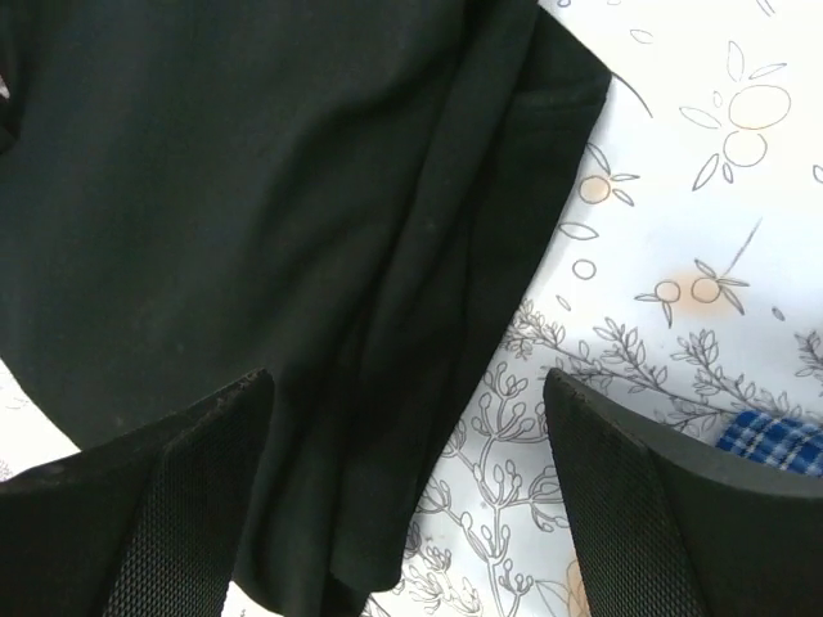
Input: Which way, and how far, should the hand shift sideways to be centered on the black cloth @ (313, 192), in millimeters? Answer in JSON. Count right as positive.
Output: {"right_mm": -29}
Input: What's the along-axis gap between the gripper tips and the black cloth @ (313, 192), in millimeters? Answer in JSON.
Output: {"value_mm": 47}
